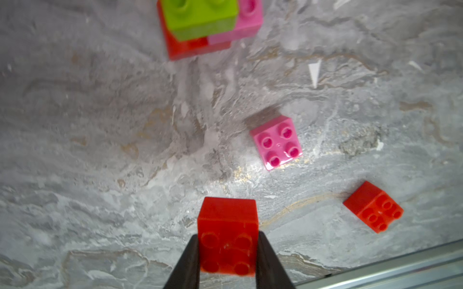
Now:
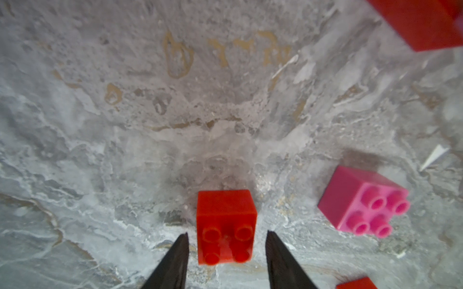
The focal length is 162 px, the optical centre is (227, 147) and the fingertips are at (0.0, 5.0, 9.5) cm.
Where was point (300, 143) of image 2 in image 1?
[215, 139]
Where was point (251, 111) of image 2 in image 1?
[176, 145]
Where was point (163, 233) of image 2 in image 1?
[188, 232]
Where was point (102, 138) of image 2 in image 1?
[130, 203]
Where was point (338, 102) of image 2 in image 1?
[215, 104]
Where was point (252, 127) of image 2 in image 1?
[184, 151]
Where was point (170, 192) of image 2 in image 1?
[174, 209]
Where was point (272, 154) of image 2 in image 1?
[206, 155]
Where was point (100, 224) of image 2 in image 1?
[158, 244]
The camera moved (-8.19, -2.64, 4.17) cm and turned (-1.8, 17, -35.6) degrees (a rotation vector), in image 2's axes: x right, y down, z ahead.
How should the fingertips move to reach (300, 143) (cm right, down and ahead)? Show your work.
Match in image 1: (215, 139)
Lens distortion: small
Without the rotation = (215, 139) rotated by (1.8, -17, 35.6) degrees = (176, 113)
Disparity in x = 176 - 300 = -124 px
Pixels from centre = 176 - 227 = -51 px
Depth = (focal length · move right - pixels from centre · move ahead) / disparity = (162 · (-8.19) - (-51) · 4.17) / (-124) = (-1326.78 - (-212.67)) / (-124) = -1114.11 / (-124) = 9.0 cm
Right of the camera = (x - centre x) · depth / focal length = (300 - 227) · 9.0 / 162 = 4.1 cm
Down from the camera = (y - centre y) · depth / focal length = (143 - 147) · 9.0 / 162 = -0.2 cm
From the fingertips = (right, down, depth) - fingertips = (4.1, -0.2, 9.0) - (0.0, 5.0, 9.5) = (4.1, -5.2, -0.5) cm
If I closed now, would that point be between the fingertips? no
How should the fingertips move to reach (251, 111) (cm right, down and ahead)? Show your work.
Match in image 1: (176, 145)
Lens distortion: small
Without the rotation = (176, 145) rotated by (1.8, -17, 35.6) degrees = (134, 90)
Disparity in x = 134 - 251 = -117 px
Pixels from centre = 134 - 227 = -93 px
Depth = (focal length · move right - pixels from centre · move ahead) / disparity = (162 · (-8.19) - (-93) · 4.17) / (-117) = (-1326.78 - (-387.81)) / (-117) = -938.97 / (-117) = 8.0 cm
Right of the camera = (x - centre x) · depth / focal length = (251 - 227) · 8.0 / 162 = 1.2 cm
Down from the camera = (y - centre y) · depth / focal length = (111 - 147) · 8.0 / 162 = -1.8 cm
From the fingertips = (right, down, depth) - fingertips = (1.2, -1.8, 8.0) - (0.0, 5.0, 9.5) = (1.2, -6.8, -1.5) cm
If I closed now, would that point be between the fingertips? no
